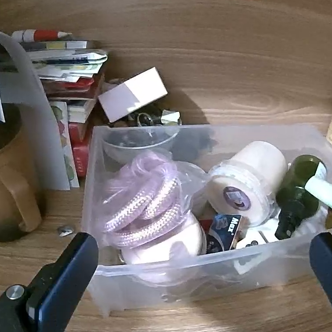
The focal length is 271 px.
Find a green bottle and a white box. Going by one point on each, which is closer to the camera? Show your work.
Green bottle: at (299, 188), depth: about 22.7 cm
White box: at (133, 93), depth: about 27.9 cm
Comparison: 22.7 < 27.9
Closer to the camera: green bottle
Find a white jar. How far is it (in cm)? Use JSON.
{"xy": [243, 175], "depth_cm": 21.9}
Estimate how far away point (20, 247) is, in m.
0.213
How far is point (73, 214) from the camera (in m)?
0.261
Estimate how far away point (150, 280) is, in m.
0.157
